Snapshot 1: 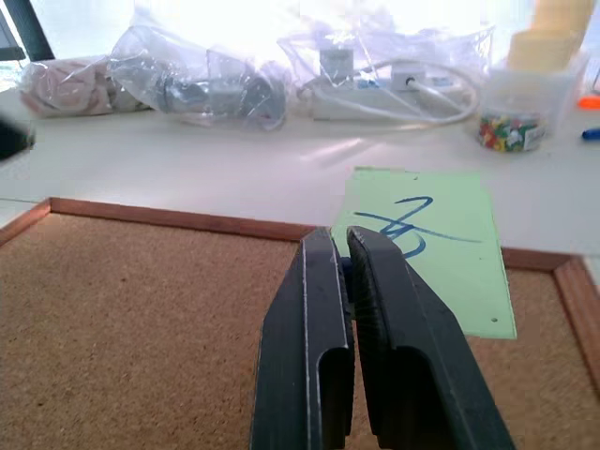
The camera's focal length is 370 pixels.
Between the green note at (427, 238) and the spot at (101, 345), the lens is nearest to the green note at (427, 238).
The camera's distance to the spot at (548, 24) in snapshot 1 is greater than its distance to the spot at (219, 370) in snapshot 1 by 7 inches.
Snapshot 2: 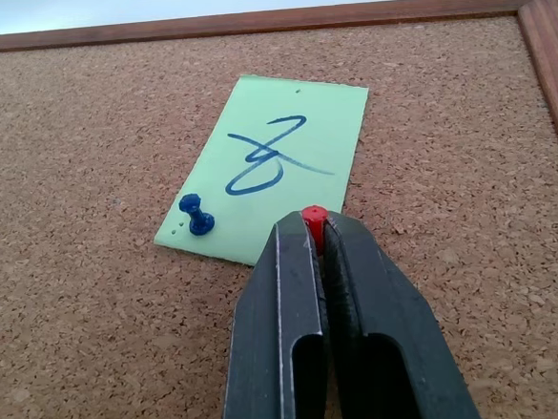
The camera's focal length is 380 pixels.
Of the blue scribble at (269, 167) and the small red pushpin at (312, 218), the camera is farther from the blue scribble.
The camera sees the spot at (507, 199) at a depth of 4 inches.
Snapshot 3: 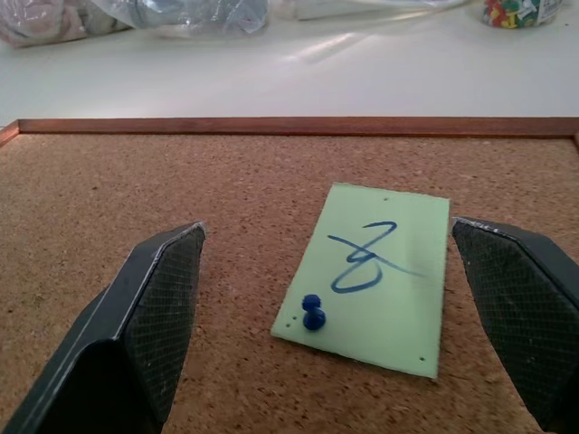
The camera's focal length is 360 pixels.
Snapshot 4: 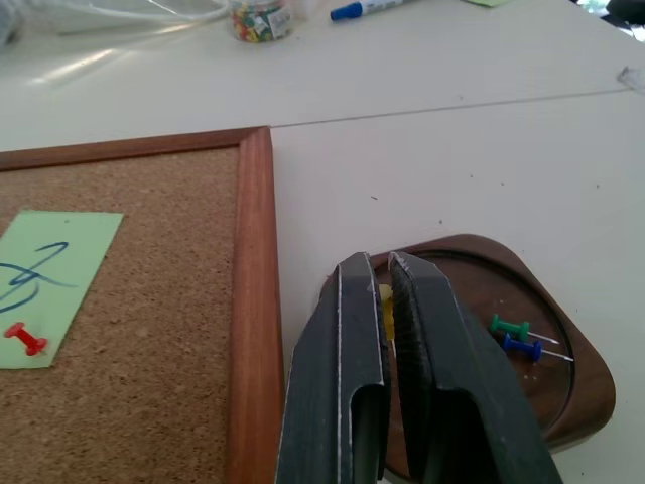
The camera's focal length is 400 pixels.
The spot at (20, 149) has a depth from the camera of 10 inches.
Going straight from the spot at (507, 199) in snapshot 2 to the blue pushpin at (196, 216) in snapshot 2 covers 4 inches.
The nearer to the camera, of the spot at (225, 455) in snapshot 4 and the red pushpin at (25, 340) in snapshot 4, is the spot at (225, 455) in snapshot 4.
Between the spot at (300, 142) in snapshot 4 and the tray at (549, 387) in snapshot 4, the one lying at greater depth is the spot at (300, 142) in snapshot 4.
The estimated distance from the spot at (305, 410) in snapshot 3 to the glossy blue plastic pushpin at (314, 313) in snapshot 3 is 1 inch.
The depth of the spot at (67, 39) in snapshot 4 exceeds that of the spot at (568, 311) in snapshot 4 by 9 inches.
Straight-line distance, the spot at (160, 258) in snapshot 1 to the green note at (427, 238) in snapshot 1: 7 inches.
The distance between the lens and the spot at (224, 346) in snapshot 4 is 6 inches.
